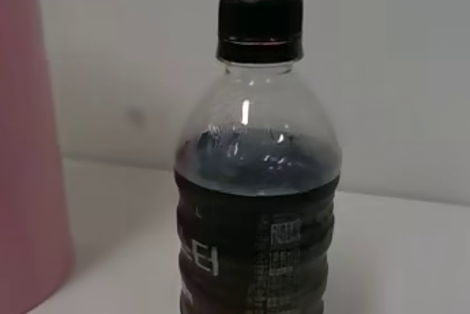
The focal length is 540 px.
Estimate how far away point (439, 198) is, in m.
0.45
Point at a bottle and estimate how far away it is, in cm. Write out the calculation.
Location: (258, 178)
Opposite edges: (179, 199), (333, 199)
Span in the image = 333 − 179 = 154 px
Physical span ≈ 6.2 cm
Depth = focal length × physical span ÷ span in the image = 540 × 6.2 ÷ 154 = 21.7 cm
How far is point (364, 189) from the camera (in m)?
0.46
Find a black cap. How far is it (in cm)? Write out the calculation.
Location: (248, 26)
Opposite edges: (218, 26), (301, 26)
Span in the image = 301 − 218 = 83 px
Physical span ≈ 2.9 cm
Depth = focal length × physical span ÷ span in the image = 540 × 2.9 ÷ 83 = 18.9 cm
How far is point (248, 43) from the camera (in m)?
0.19
